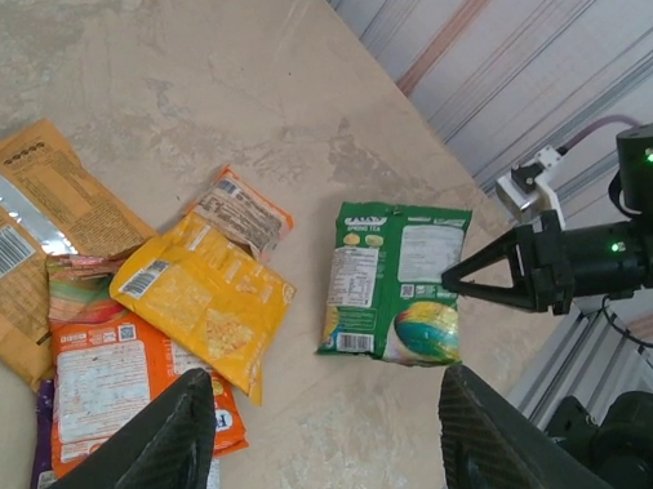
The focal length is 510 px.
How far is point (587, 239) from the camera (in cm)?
39.4
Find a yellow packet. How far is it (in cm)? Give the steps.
Location: (189, 281)
Edges: (142, 246), (270, 341)
Apparent span = √((270 - 142)² + (341 - 246)²) = 159 px
True span ≈ 13.3 cm
Distance = focal length · true span / apparent span = 510 · 13.3 / 159 = 42.7 cm
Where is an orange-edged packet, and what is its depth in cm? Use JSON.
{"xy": [114, 359], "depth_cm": 35.8}
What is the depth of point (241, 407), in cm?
42.0
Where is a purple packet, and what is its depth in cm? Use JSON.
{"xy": [45, 421], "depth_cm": 33.7}
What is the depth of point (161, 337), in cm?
38.1
